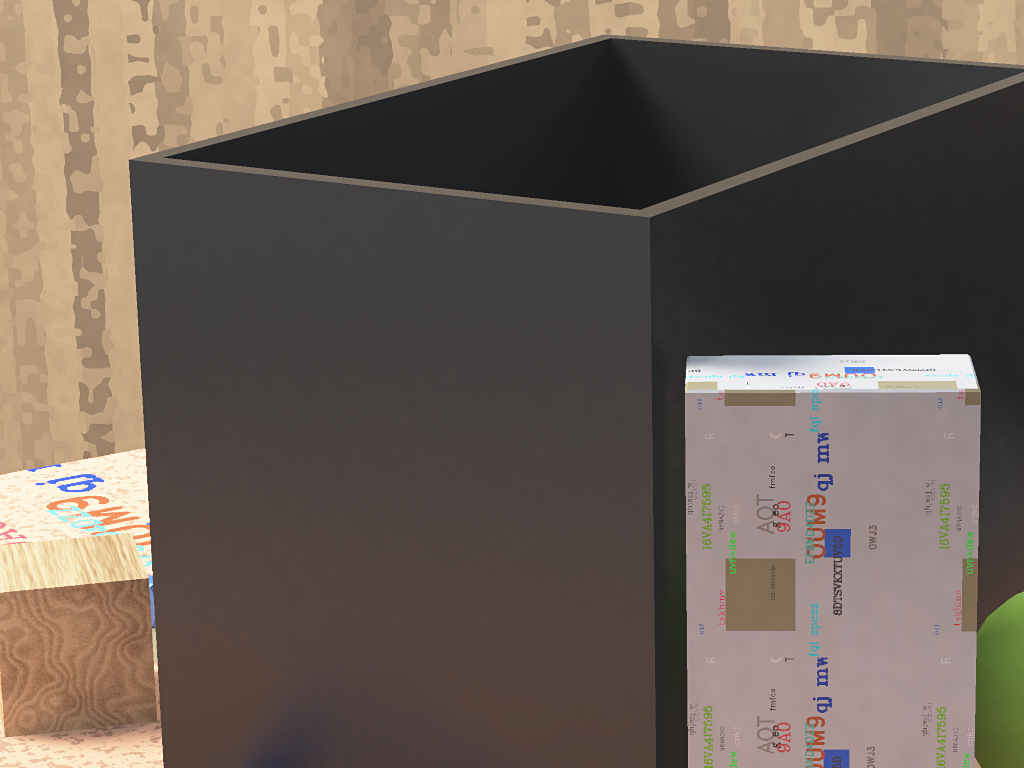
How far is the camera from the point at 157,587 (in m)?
1.03

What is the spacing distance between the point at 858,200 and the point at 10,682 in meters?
0.35

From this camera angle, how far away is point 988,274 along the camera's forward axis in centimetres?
110.1

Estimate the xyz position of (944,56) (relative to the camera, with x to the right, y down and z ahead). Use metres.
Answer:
(0.494, -0.374, 3.450)

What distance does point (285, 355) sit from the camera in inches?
38.57

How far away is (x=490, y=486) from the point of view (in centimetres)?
94.6

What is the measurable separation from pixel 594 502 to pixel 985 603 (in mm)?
264

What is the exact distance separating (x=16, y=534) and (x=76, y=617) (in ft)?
0.81

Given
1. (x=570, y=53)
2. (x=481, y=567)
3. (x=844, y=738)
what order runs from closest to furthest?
(x=844, y=738) → (x=481, y=567) → (x=570, y=53)

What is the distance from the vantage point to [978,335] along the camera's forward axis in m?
1.10

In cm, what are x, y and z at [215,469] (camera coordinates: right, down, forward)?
(-9.9, 2.9, 100.8)

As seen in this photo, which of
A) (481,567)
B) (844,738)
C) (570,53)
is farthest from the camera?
(570,53)

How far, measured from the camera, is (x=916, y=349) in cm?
105.7

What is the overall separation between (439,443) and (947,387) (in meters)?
0.17

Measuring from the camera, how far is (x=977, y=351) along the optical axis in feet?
3.61

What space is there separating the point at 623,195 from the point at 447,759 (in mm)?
335

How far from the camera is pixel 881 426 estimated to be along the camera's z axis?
87.0 centimetres

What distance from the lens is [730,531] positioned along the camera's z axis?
882 millimetres

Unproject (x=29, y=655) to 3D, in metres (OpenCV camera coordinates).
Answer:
(-0.174, 0.098, 1.091)

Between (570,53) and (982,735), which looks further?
(570,53)

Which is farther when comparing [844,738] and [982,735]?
[982,735]

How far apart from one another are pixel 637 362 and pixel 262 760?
219 mm

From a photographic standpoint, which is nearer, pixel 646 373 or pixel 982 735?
pixel 646 373
